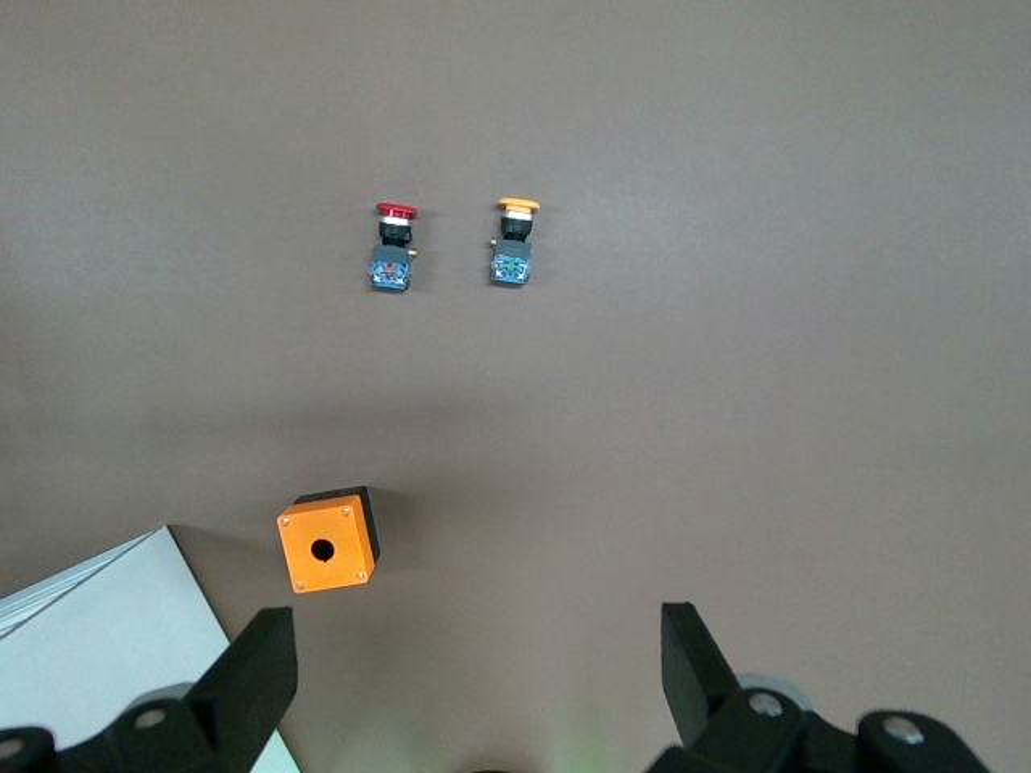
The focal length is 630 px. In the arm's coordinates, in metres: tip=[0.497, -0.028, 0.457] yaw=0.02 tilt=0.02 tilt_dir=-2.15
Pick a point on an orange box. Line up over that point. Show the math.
Orange box: pixel (327, 530)
Spot straight below the gripper: (509, 387)
Error right in the picture ~ -0.168 m
Error up in the picture ~ -0.122 m
Picture right, in the arm's axes = (cos(yaw), sin(yaw)) = (cos(0.02), sin(0.02)) = (1.000, 0.020)
Picture up, in the arm's axes = (-sin(yaw), cos(yaw)) = (-0.020, 1.000)
Move = error right * picture right + error up * picture up = -0.168 * (1.000, 0.020) + (-0.122) * (-0.020, 1.000) = (-0.166, -0.125) m
Goal = tip + move = (0.497, -0.028) + (-0.166, -0.125) = (0.331, -0.153) m
Distance to move = sqrt((-0.166)**2 + (-0.125)**2) = 0.208 m
Lined up before moving (within 0.02 m)? 0.208 >= 0.02, so no
